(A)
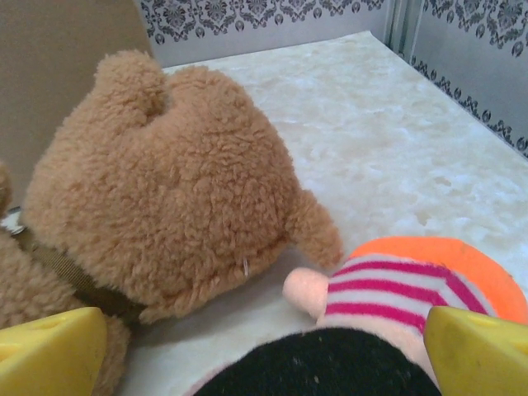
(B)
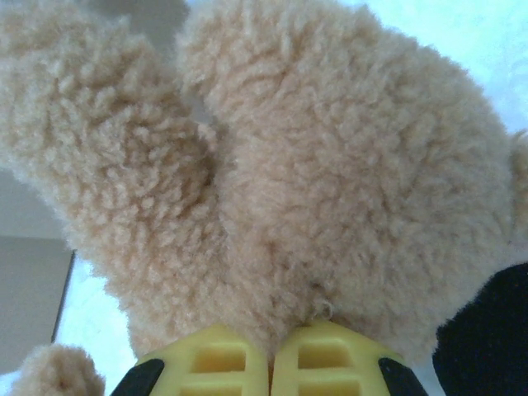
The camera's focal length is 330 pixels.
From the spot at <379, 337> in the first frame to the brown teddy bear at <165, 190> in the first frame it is 11 cm.
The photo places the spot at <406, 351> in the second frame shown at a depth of 9 cm.
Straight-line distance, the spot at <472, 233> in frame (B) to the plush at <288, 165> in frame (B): 5 cm.
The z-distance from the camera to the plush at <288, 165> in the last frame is 7 cm.
